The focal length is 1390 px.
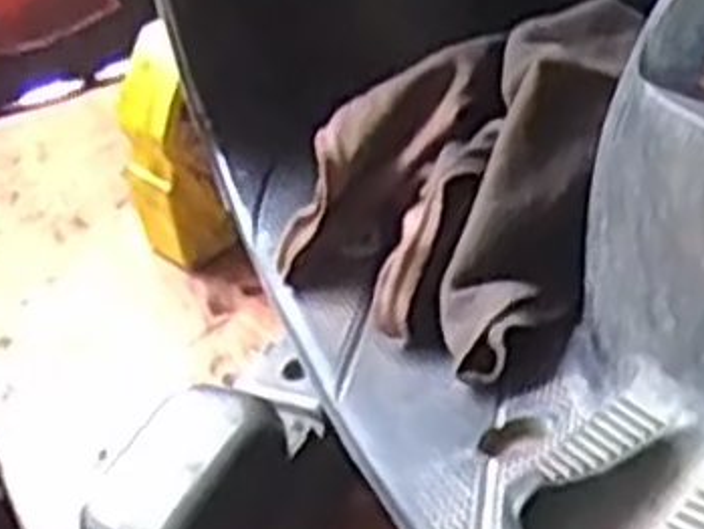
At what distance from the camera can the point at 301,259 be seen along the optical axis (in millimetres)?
648

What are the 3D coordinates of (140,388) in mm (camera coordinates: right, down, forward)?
(-147, 87, 981)

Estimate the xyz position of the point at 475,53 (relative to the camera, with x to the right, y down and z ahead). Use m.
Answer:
(0.057, -0.098, 0.644)

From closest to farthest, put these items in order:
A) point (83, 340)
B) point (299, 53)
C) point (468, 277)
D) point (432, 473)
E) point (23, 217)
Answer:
point (432, 473) → point (468, 277) → point (299, 53) → point (83, 340) → point (23, 217)

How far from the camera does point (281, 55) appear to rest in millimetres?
730

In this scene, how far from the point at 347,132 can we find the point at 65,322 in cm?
48.7

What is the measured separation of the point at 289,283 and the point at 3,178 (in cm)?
60.9

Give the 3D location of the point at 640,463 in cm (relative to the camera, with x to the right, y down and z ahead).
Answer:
(7.4, 5.1, 35.4)

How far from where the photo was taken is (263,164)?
755 millimetres

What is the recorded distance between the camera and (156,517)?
0.761 meters

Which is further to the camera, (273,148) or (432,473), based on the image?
(273,148)

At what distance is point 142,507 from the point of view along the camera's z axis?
2.538ft

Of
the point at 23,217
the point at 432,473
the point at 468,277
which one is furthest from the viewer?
the point at 23,217

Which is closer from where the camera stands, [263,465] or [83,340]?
[263,465]

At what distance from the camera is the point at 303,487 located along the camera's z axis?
799mm

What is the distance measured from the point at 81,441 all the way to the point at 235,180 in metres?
0.289

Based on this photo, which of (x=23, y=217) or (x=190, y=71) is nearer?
(x=190, y=71)

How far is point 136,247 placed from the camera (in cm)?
109.9

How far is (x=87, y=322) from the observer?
1.051 m

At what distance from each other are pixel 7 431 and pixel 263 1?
386mm

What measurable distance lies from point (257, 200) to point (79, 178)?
18.58 inches

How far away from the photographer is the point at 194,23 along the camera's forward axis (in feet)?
2.421

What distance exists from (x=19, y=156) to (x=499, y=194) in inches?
29.24
